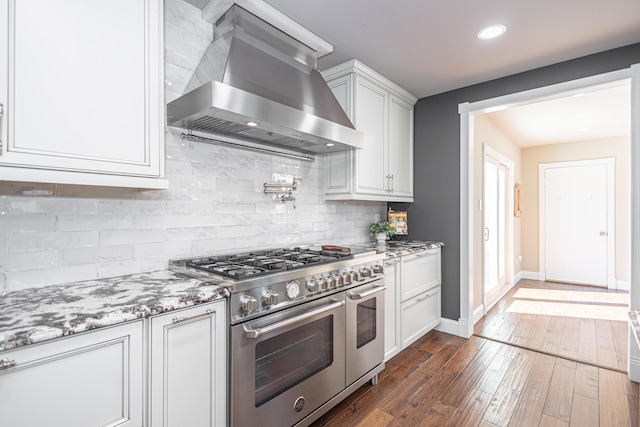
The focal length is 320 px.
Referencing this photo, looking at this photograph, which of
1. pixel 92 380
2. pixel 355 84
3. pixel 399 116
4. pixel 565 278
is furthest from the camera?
pixel 565 278

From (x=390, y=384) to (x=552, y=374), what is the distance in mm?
1338

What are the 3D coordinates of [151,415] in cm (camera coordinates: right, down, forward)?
(-66, 79, 126)

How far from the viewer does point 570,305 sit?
4438 millimetres

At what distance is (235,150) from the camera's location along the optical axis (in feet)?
7.41

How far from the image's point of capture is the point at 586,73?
2654mm

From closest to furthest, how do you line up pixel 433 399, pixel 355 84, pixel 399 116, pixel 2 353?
pixel 2 353 < pixel 433 399 < pixel 355 84 < pixel 399 116

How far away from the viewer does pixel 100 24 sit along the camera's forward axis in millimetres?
1366

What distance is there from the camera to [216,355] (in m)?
1.45

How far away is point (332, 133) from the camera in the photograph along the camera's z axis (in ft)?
7.29

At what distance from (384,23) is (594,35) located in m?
1.55

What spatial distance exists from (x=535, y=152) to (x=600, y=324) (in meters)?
3.55

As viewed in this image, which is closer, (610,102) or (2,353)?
(2,353)

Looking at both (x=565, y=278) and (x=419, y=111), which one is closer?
(x=419, y=111)

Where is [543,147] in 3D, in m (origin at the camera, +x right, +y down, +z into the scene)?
(4.17, -1.23, 6.04)

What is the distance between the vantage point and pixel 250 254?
2203 millimetres

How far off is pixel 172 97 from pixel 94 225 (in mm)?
839

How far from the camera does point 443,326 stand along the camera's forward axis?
3484 mm

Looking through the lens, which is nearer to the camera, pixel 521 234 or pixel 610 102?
pixel 610 102

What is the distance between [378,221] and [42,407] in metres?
3.13

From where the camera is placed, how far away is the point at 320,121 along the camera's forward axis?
6.98ft

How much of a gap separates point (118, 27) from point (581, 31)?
2893mm

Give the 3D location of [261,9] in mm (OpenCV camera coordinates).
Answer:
(-357, -1244, 1974)
